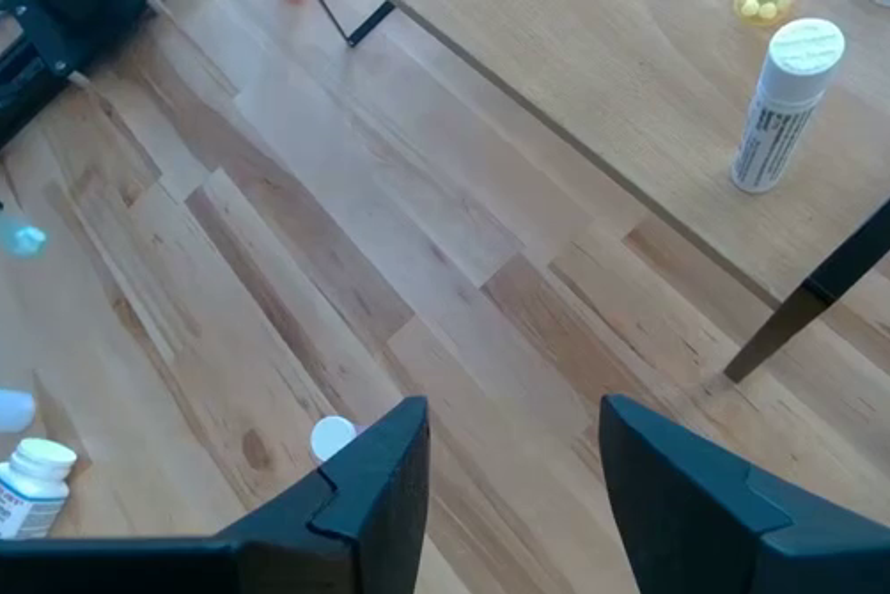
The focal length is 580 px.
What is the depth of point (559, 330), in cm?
38.0
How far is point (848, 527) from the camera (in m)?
0.060
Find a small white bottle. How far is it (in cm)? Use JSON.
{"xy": [18, 504], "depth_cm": 41.0}
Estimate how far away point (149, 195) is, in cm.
50.3
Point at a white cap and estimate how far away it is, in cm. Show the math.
Location: (805, 45)
Opposite edges: (769, 51), (832, 72)
Span in the image = sqrt((832 - 769)**2 + (72 - 51)**2) = 66 px
Real span ~ 1.7 cm
Depth = focal length * real span / span in the image = 580 * 1.7 / 66 = 14.9 cm
